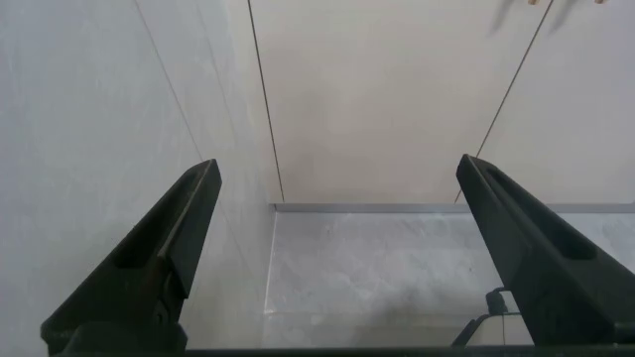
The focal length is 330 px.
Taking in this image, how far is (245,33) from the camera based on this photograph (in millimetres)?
439

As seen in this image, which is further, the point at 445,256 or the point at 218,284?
the point at 445,256

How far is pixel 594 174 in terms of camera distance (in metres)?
0.663

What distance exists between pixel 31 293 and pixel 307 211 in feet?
2.281

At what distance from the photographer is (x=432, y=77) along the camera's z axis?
497mm

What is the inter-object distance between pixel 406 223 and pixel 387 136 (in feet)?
1.027

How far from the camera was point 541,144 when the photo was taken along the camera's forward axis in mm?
600

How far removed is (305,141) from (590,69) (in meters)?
0.455

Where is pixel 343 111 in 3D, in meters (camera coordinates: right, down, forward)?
(0.046, -0.118, 0.544)

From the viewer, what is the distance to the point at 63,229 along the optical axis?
0.544 feet

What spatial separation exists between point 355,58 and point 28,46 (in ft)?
1.293

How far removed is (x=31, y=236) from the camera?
147mm

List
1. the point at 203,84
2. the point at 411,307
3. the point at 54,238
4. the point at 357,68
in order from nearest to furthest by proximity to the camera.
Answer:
the point at 54,238 → the point at 203,84 → the point at 357,68 → the point at 411,307

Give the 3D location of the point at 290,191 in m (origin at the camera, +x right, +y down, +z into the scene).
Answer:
(-0.055, 0.020, 0.701)

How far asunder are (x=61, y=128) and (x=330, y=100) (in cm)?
41.1

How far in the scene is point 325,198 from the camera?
2.359 feet

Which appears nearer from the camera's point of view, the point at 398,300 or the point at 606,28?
the point at 606,28

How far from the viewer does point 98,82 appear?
0.608ft

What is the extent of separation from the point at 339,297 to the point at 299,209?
0.775 ft

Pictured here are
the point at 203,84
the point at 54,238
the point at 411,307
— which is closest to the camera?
the point at 54,238

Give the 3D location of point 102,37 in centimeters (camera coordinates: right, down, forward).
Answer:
(-12.3, -8.4, 18.7)

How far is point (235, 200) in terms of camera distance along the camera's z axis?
0.466 metres
